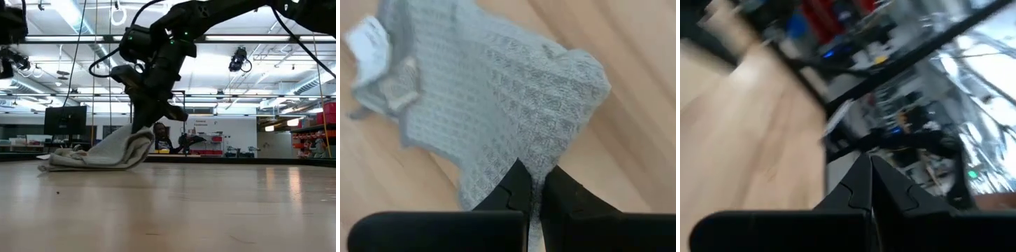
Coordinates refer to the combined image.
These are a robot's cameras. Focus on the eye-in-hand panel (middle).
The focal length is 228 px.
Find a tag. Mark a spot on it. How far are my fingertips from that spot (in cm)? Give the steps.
Where the fingertips would meet: at (537, 165), depth ≈ 10.9 cm
Tag: at (368, 38), depth ≈ 17.5 cm
Ahead = object depth - fingertip depth = 17.5 - 10.9 = 6.6 cm
Right of the fingertips ≈ -12.5 cm
Down from the fingertips ≈ -8.8 cm
Straight-line distance = √(ahead² + right² + down²) = √(6.6² + (-12.5)² + (-8.8)²) = 16.7 cm
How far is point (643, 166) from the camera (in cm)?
15.5
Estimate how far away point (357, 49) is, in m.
0.18
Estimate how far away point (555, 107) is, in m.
0.09
